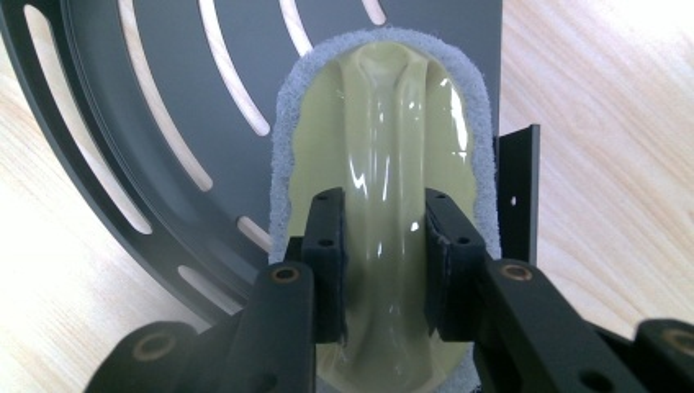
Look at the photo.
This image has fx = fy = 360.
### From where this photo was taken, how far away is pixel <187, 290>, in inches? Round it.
6 in

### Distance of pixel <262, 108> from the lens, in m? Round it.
0.18 m

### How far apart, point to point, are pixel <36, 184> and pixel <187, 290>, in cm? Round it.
11 cm

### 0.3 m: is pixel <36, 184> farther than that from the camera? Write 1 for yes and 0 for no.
0

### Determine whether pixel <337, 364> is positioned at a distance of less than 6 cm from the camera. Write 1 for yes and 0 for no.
0

